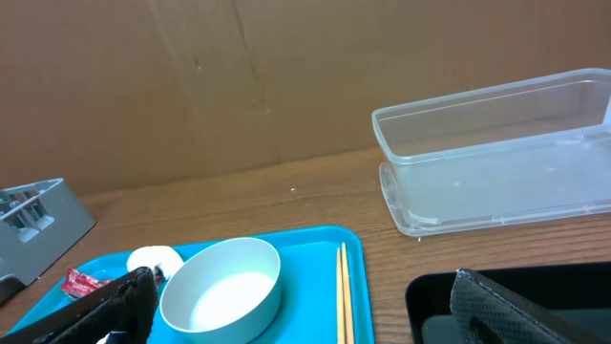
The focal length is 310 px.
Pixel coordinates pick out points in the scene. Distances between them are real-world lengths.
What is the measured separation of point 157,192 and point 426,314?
59.4 centimetres

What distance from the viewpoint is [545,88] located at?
1.435 ft

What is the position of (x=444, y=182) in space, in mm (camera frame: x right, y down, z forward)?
(154, 12, 335)

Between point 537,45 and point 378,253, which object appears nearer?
point 378,253

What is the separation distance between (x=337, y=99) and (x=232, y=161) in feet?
0.85

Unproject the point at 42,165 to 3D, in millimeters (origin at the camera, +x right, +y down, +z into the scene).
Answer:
(-622, -12, 732)

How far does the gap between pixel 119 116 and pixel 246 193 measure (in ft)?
1.08

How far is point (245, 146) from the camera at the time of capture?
2.134 ft

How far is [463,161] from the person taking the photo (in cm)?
31.3

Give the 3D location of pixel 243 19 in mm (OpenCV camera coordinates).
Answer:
(-102, -262, 534)

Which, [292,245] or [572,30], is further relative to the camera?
[572,30]

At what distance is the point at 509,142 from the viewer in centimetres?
30.1

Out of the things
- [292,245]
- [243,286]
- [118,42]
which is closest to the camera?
[243,286]

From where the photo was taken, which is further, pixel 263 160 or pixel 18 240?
pixel 263 160

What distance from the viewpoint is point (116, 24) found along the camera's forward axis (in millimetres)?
556

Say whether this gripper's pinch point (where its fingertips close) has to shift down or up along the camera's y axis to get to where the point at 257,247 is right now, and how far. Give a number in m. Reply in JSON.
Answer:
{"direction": "down", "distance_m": 0.051}

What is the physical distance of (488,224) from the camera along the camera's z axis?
35.5 cm

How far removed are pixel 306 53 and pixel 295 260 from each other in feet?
1.19

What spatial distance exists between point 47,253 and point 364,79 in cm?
61.1

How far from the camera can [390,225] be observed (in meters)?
0.40

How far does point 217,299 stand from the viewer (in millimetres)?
341

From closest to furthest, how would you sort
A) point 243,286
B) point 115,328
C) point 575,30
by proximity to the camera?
point 115,328, point 243,286, point 575,30

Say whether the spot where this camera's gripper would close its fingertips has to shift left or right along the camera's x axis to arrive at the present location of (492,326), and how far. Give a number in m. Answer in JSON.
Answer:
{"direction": "right", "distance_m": 0.047}

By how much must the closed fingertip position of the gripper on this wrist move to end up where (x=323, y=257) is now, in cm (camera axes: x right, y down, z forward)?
(2.5, 6.9, 27.7)

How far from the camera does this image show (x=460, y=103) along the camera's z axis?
0.46 meters

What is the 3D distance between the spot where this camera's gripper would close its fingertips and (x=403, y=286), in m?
0.25

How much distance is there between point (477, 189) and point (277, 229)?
0.26 meters
